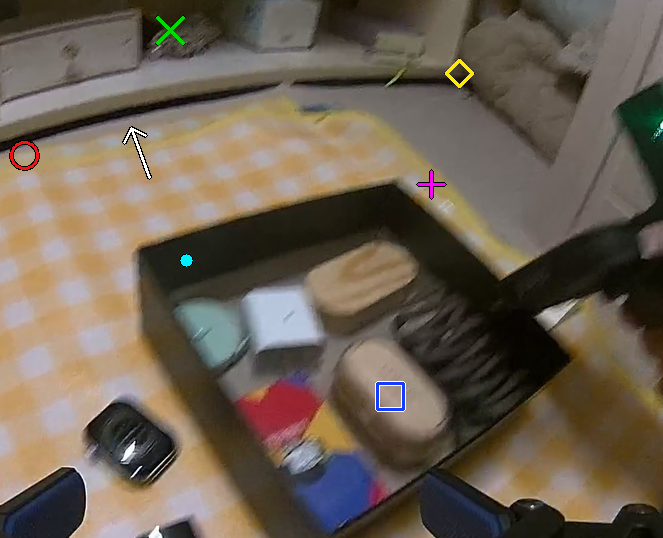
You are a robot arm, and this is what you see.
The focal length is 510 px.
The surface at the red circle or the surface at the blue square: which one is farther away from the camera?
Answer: the surface at the red circle
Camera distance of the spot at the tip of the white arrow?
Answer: 17.9 in
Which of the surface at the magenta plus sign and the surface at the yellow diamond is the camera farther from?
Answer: the surface at the yellow diamond
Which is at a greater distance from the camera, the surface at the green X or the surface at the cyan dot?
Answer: the surface at the green X
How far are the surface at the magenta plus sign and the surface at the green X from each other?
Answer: 16.2 in
